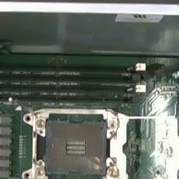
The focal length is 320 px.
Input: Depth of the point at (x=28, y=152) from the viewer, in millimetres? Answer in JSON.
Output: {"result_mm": 304}
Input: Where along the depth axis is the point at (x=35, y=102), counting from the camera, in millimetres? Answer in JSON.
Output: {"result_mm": 310}
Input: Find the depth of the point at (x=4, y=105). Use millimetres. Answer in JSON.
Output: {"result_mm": 307}
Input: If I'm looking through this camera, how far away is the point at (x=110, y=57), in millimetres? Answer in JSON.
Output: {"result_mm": 322}
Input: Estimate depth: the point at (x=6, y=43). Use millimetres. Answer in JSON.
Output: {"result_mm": 284}
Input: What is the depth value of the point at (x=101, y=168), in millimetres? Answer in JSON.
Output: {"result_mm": 308}
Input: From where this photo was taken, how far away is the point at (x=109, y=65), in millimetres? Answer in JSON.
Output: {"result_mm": 319}
